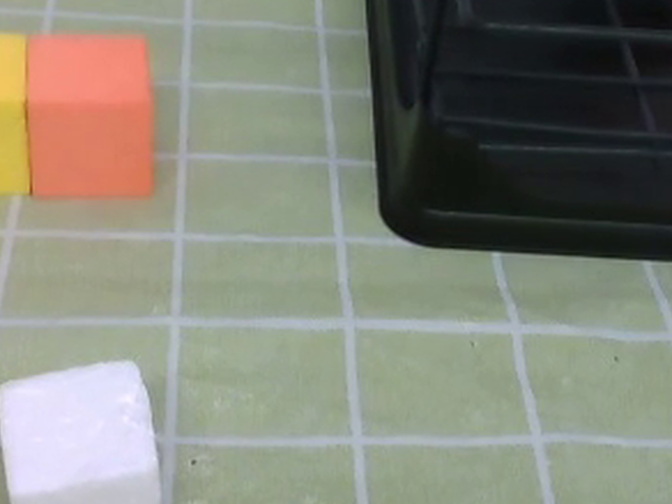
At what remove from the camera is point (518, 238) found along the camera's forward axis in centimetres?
42.6

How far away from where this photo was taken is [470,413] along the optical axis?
0.376 metres

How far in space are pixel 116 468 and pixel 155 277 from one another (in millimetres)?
100

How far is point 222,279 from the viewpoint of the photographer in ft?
1.351

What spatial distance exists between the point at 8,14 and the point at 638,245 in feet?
0.805

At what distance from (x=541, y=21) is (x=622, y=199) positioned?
120 millimetres

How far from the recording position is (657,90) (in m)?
0.474

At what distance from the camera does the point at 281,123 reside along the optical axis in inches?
18.72

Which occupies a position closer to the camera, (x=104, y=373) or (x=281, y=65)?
(x=104, y=373)

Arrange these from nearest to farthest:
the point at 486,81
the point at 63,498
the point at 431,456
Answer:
1. the point at 63,498
2. the point at 431,456
3. the point at 486,81

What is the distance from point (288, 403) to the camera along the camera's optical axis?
1.228 ft

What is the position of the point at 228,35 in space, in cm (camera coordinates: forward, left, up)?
(51.6, 3.9, 8.0)

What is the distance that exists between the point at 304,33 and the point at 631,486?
0.768ft

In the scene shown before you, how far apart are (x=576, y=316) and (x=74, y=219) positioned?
6.07 inches

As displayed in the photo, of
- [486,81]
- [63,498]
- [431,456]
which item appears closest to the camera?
[63,498]

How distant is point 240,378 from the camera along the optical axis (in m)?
0.381

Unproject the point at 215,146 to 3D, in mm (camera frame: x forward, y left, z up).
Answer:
(462, 40, 35)

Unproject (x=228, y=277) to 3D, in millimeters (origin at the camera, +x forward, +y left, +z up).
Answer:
(412, 31, -7)

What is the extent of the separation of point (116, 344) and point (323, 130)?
0.123m

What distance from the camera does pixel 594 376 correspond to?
1.280 feet

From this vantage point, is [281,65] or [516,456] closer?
[516,456]

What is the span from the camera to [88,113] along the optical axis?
0.417m

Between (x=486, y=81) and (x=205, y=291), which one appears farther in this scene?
(x=486, y=81)
